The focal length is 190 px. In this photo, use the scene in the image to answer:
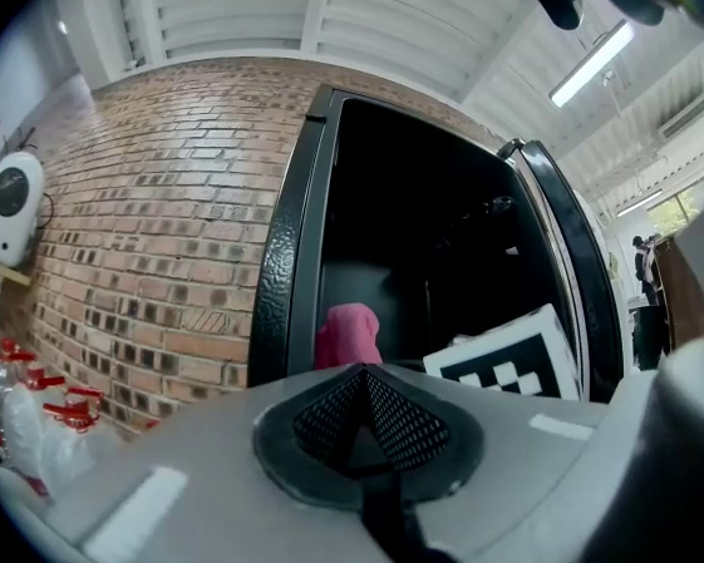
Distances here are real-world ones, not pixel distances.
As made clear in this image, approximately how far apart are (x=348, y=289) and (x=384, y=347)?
16.2 cm

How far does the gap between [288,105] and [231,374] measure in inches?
40.92

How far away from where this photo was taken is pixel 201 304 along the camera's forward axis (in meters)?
0.405

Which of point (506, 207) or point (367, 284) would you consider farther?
point (367, 284)

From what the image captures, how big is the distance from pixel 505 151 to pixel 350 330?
416mm

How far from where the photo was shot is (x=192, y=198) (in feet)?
1.500

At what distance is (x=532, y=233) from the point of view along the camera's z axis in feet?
0.724

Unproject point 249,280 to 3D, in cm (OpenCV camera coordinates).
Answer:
(-25.9, -0.2, 45.0)

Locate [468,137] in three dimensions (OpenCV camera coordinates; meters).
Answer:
(0.186, -0.233, 0.225)

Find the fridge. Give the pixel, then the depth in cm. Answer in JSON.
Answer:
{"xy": [428, 257], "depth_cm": 45.3}

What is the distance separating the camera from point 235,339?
40.8 cm

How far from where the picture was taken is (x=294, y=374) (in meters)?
0.092

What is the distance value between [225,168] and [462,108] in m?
1.981

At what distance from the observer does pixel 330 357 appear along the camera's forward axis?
180 mm

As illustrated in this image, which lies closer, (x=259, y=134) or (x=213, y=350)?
(x=213, y=350)

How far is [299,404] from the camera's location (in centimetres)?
7.0

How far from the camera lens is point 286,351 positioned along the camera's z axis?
0.093m

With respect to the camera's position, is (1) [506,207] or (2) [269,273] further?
(1) [506,207]
